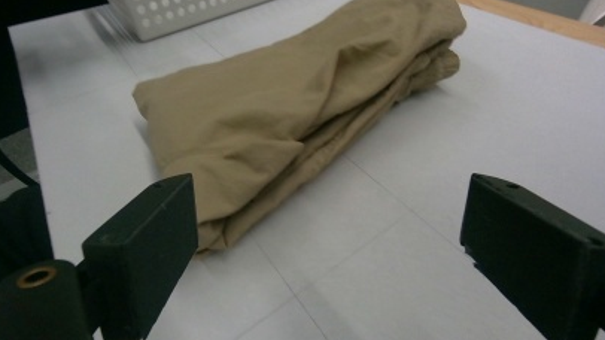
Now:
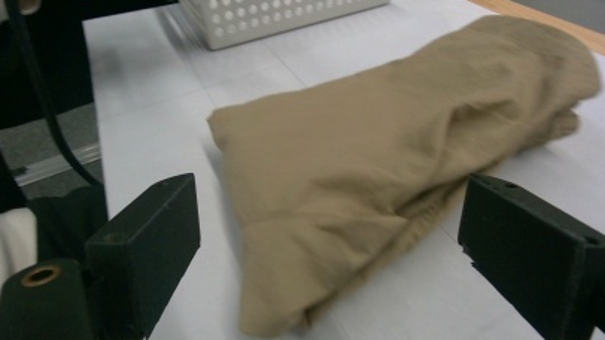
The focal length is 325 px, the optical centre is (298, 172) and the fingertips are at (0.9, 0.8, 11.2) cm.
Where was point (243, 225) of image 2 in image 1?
[162, 169]
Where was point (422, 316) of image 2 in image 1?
[330, 230]
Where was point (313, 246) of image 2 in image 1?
[218, 171]
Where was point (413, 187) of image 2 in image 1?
[307, 116]
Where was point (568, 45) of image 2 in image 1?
out of view
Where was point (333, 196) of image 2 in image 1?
[239, 133]
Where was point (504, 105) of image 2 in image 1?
[385, 45]
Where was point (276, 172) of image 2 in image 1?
[190, 122]
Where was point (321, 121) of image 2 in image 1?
[235, 81]
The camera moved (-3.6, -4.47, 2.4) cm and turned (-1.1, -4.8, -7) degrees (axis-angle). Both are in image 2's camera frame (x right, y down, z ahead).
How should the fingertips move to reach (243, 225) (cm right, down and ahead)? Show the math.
In image 1: (162, 169)
Lens distortion: small
Without the rotation = (162, 169) rotated by (1.1, 4.8, 7) degrees = (195, 149)
Shift in y = 149 - 225 = -76 px
Pixels from centre = 149 - 172 = -23 px
Depth = (focal length * move down - pixels from centre * move ahead) / shift = (325 * (-4.47) - (-23) * 2.4) / (-76) = (-1452.75 - (-55.2)) / (-76) = -1397.55 / (-76) = 18.4 cm
Right of the camera = (x - centre x) * depth / focal length = (243 - 298) * 18.4 / 325 = -3.1 cm
Down from the camera = (y - centre y) * depth / focal length = (225 - 172) * 18.4 / 325 = 3.0 cm
Offset = (right, down, depth) - fingertips = (-3.1, 3.0, 18.4) - (0.9, 0.8, 11.2) = (-4.0, 2.2, 7.2) cm
Is that point where the fingertips would close? no
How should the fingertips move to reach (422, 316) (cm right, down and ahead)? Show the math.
In image 1: (330, 230)
Lens distortion: small
Without the rotation = (330, 230) rotated by (1.1, 4.8, 7) degrees = (351, 229)
Shift in y = 229 - 316 = -87 px
Pixels from centre = 229 - 172 = 57 px
Depth = (focal length * move down - pixels from centre * move ahead) / shift = (325 * (-4.47) - 57 * 2.4) / (-87) = (-1452.75 - 136.8) / (-87) = -1589.55 / (-87) = 18.3 cm
Right of the camera = (x - centre x) * depth / focal length = (422 - 298) * 18.3 / 325 = 7.0 cm
Down from the camera = (y - centre y) * depth / focal length = (316 - 172) * 18.3 / 325 = 8.1 cm
Offset = (right, down, depth) - fingertips = (7.0, 8.1, 18.3) - (0.9, 0.8, 11.2) = (6.1, 7.3, 7.1) cm
Is that point where the fingertips would close? no
